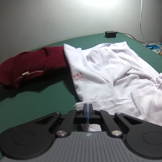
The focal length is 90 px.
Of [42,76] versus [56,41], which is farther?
[56,41]

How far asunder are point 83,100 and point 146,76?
0.703ft

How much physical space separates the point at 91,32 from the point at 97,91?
551 mm

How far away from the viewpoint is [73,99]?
0.753 ft

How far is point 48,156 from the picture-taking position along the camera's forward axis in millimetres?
37

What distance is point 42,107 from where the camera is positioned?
0.220m

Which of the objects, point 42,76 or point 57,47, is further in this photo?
point 57,47

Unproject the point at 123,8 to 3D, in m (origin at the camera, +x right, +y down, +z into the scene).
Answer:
(0.320, -0.585, 0.531)

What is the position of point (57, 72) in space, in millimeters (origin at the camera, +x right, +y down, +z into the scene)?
(-73, -26, 281)

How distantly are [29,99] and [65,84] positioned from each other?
116 mm

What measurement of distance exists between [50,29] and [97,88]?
51.6 cm

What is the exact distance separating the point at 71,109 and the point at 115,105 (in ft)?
0.320

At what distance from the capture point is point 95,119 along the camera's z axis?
9.2 cm

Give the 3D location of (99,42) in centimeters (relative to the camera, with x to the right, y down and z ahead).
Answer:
(10.0, -21.2, 48.3)

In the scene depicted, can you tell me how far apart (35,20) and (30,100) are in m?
0.495

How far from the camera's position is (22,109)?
0.714 feet

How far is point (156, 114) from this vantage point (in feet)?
0.501

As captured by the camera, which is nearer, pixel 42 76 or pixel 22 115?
pixel 22 115

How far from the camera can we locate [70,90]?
0.252m

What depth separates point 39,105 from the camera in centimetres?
22.5

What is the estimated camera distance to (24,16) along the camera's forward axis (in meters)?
0.392

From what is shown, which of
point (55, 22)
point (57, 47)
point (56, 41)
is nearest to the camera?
point (57, 47)

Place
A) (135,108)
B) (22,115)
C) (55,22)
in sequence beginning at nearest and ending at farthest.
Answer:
(135,108) < (22,115) < (55,22)
